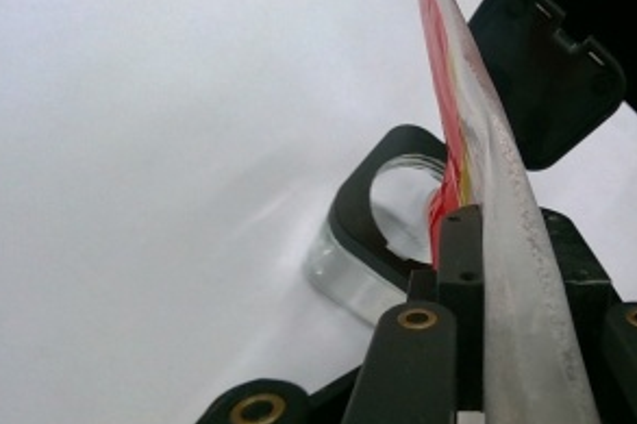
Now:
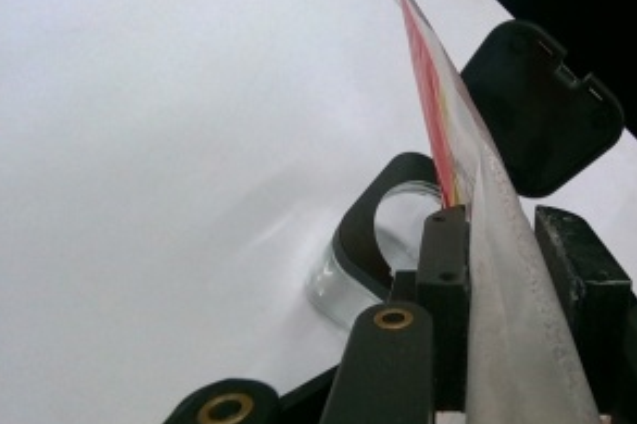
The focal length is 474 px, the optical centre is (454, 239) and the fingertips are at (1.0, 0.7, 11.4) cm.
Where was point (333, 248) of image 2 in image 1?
[330, 225]
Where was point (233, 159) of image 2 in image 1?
[228, 137]
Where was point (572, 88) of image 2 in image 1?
[572, 52]
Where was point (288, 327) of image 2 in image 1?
[285, 306]
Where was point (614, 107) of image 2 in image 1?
[615, 72]
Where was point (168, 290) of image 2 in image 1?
[162, 269]
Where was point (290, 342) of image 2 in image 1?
[288, 321]
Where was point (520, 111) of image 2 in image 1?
[518, 79]
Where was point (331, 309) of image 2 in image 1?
[330, 288]
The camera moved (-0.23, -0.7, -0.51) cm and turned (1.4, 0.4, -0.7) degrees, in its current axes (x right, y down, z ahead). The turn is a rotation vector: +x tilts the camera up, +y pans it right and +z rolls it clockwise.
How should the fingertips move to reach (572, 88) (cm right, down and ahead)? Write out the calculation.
Same point in image 1: (572, 52)
Lens distortion: small
Corrected for the turn = (572, 52) rotated by (-1.4, -0.4, 0.7) degrees = (570, 67)
Shift in y = 67 − 88 = -21 px
Pixels from centre = 67 − 239 = -172 px
Depth = (focal length × move down − pixels from centre × move ahead) ÷ shift = (474 × (-0.7) − (-172) × (-0.51)) ÷ (-21) = (-331.8 − 87.72) ÷ (-21) = -419.52 ÷ (-21) = 20.0 cm
Right of the camera = (x − centre x) × depth ÷ focal length = (572 − 454) × 20.0 ÷ 474 = 5.0 cm
Down from the camera = (y − centre y) × depth ÷ focal length = (88 − 239) × 20.0 ÷ 474 = -6.4 cm
Offset = (right, down, depth) − fingertips = (5.0, -6.4, 20.0) − (1.0, 0.7, 11.4) = (4.0, -7.1, 8.6) cm
Between the fingers? no
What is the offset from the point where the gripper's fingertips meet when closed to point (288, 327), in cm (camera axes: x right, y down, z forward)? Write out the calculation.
Same point in image 1: (285, 306)
Lens distortion: small
Corrected for the turn = (285, 306) rotated by (-1.4, -0.4, 0.7) degrees = (280, 316)
Shift in y = 316 − 327 = -11 px
Pixels from centre = 316 − 239 = 77 px
Depth = (focal length × move down − pixels from centre × move ahead) ÷ shift = (474 × (-0.7) − 77 × (-0.51)) ÷ (-11) = (-331.8 − (-39.27)) ÷ (-11) = -292.53 ÷ (-11) = 26.6 cm
Right of the camera = (x − centre x) × depth ÷ focal length = (288 − 454) × 26.6 ÷ 474 = -9.3 cm
Down from the camera = (y − centre y) × depth ÷ focal length = (327 − 239) × 26.6 ÷ 474 = 4.9 cm
Offset = (right, down, depth) − fingertips = (-9.3, 4.9, 26.6) − (1.0, 0.7, 11.4) = (-10.3, 4.2, 15.2) cm
Between the fingers? no
